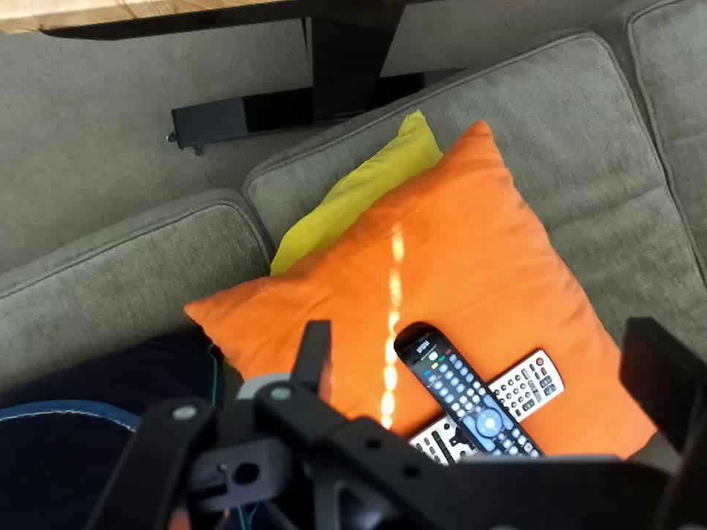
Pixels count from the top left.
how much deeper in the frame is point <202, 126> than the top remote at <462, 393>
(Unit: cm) 53.9
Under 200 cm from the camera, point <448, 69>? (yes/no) Yes.
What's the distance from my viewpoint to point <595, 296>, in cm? 71.4
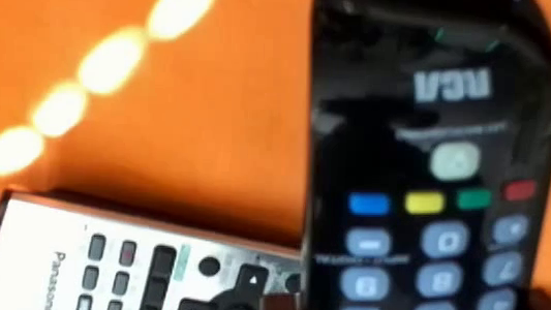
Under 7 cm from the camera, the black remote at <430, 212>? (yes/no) No.
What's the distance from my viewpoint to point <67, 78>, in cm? 22.0
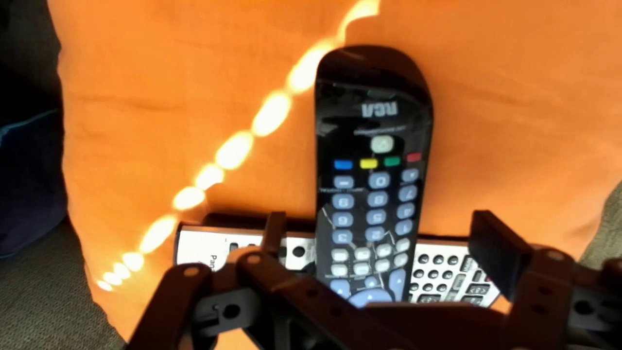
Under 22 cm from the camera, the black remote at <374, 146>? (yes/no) Yes.
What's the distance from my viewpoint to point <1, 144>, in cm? 31.6
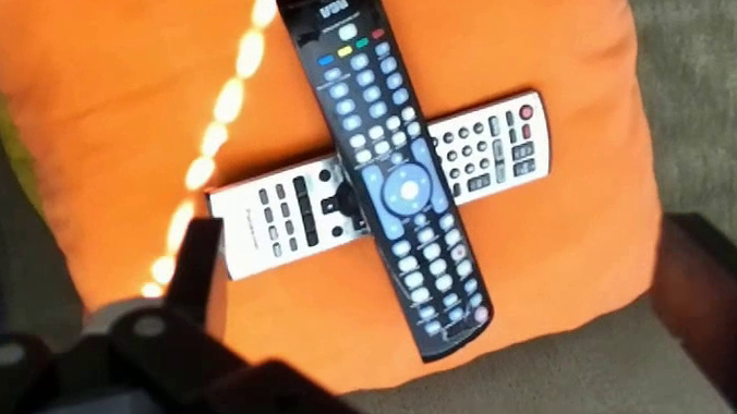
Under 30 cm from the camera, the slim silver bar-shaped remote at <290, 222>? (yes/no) No.
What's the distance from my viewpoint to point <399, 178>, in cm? 37.1
